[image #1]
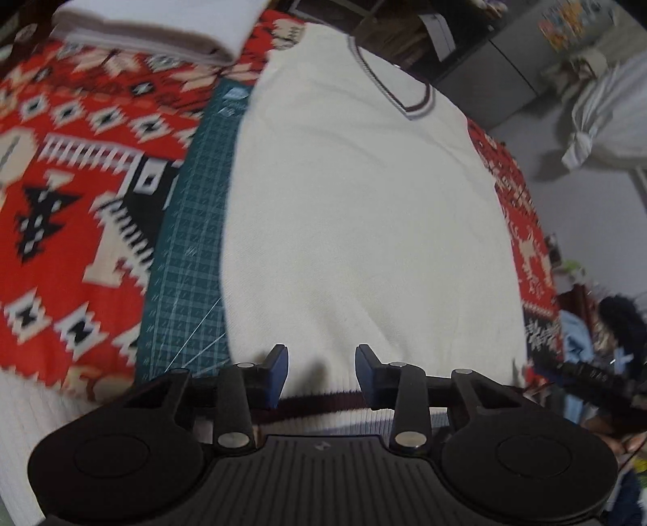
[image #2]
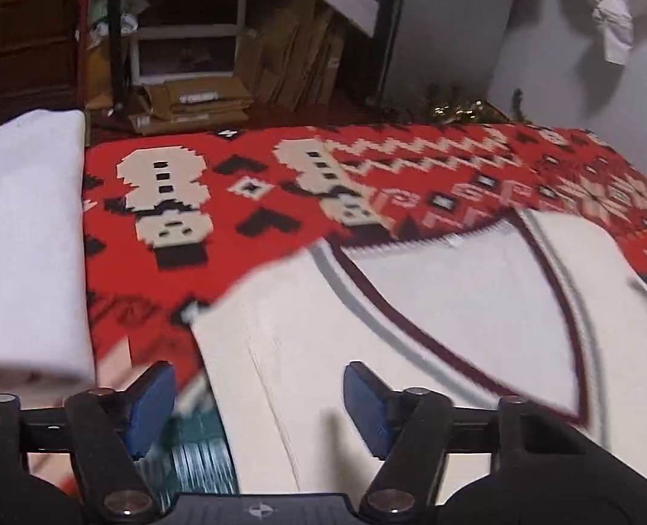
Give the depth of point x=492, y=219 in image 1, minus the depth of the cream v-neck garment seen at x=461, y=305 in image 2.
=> 14 centimetres.
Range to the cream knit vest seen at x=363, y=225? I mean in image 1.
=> About 26 centimetres.
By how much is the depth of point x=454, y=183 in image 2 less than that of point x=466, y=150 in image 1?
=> 6 centimetres.
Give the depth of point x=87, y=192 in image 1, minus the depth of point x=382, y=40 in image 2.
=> -131 centimetres.
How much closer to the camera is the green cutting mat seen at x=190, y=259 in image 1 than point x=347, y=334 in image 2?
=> 4 centimetres.
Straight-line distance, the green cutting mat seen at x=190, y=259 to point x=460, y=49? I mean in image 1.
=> About 175 centimetres.
